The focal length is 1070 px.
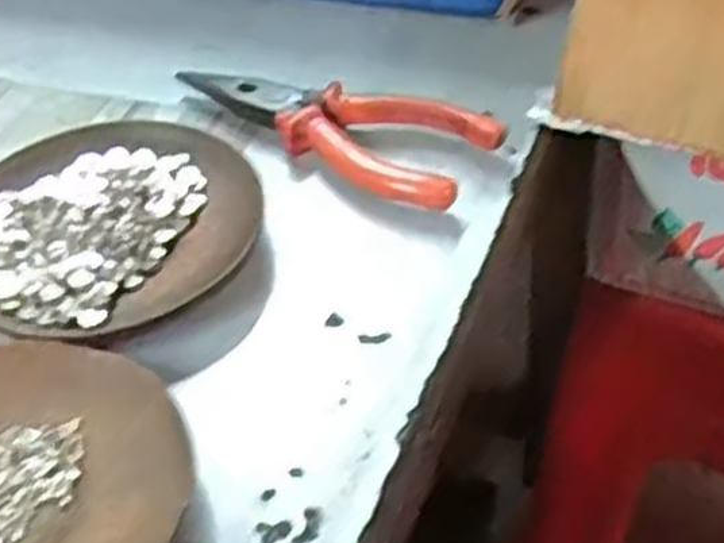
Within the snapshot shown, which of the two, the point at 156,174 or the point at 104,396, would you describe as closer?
the point at 104,396

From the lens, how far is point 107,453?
1.045 ft

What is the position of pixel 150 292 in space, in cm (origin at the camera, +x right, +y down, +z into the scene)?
(-7.2, 0.7, 36.5)

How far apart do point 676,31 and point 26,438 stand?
271 millimetres

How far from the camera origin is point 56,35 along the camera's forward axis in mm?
524

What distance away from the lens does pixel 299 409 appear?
0.34 metres

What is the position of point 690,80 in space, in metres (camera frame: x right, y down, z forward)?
(0.124, -0.072, 0.398)

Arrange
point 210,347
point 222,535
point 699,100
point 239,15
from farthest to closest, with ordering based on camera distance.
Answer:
point 239,15
point 699,100
point 210,347
point 222,535

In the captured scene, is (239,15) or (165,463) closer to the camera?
(165,463)

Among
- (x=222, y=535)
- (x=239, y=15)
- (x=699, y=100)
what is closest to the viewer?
(x=222, y=535)

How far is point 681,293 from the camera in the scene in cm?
53.8

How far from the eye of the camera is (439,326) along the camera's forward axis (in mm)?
357

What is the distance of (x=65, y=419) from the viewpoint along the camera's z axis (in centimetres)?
32.9

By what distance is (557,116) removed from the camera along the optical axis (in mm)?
426

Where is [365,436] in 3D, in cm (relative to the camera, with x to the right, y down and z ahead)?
(0.1, 5.0, 32.8)

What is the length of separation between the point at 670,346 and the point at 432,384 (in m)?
0.26

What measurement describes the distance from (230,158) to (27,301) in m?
0.09

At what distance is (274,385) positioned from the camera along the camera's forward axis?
34.8 centimetres

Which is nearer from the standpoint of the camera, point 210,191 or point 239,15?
point 210,191

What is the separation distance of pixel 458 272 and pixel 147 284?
0.11 metres

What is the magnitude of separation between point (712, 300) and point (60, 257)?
0.32 meters

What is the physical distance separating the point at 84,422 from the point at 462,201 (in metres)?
0.16

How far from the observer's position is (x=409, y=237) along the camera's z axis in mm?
397
